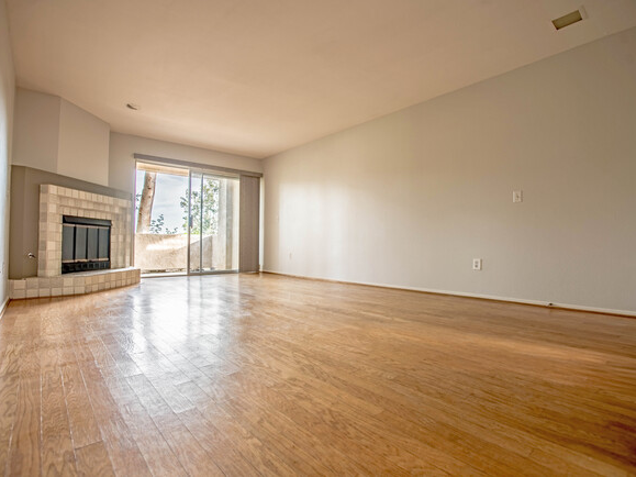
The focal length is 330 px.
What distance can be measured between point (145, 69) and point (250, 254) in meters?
4.21

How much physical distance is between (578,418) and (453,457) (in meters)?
0.60

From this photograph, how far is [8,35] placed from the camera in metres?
2.77

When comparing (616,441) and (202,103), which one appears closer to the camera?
(616,441)

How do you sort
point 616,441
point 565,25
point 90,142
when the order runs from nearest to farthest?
1. point 616,441
2. point 565,25
3. point 90,142

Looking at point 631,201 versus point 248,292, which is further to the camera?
point 248,292

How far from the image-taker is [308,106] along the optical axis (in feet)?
14.6

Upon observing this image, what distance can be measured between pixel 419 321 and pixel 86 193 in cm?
447

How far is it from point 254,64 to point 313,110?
1350mm

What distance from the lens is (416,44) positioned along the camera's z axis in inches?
121

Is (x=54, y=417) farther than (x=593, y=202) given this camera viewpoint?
No

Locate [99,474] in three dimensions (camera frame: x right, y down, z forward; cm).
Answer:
(-58, 62, 86)

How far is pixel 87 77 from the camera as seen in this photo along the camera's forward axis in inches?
143

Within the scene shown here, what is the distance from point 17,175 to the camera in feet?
11.8

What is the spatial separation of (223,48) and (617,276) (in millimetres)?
4114

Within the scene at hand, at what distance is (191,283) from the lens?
5.19 m

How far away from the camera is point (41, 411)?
1.17 metres

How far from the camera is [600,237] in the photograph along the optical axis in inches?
120

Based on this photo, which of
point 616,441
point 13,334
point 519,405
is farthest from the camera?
point 13,334

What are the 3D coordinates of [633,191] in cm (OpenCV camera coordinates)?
(269, -40, 290)

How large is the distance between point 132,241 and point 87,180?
1.17 metres

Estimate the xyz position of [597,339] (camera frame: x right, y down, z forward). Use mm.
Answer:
(1841, 664, 2233)

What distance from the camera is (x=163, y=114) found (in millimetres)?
4701
